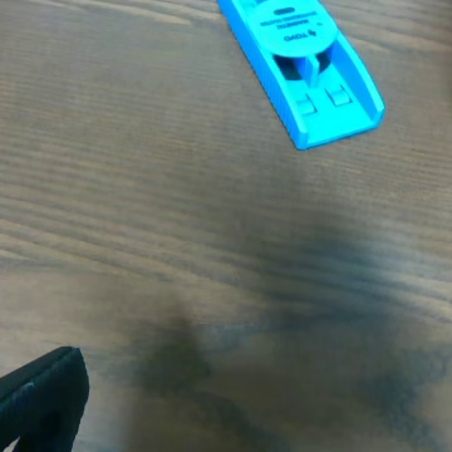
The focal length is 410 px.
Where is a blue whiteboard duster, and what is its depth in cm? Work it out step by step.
Pixel: (313, 75)
Endpoints: (261, 83), (345, 37)
Span in pixels = sqrt((345 - 261)^2 + (83 - 37)^2) = 96 px
True span ≈ 5.5 cm
Depth = focal length * true span / span in pixels = 410 * 5.5 / 96 = 23.5 cm
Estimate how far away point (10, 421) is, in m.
0.072
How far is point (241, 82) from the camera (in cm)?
24.7
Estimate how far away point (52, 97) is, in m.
0.234
